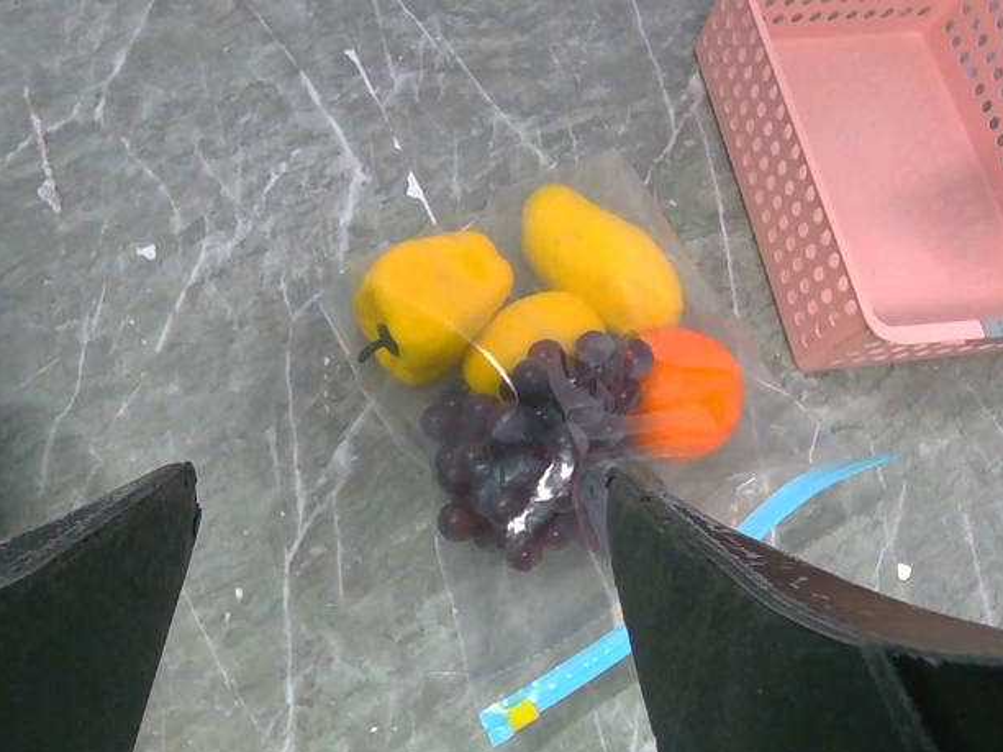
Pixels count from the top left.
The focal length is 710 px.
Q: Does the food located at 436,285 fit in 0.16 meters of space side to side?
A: Yes
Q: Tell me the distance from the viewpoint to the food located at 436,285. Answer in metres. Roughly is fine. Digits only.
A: 0.38
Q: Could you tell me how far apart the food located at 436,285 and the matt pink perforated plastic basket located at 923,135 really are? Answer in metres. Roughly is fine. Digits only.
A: 0.41
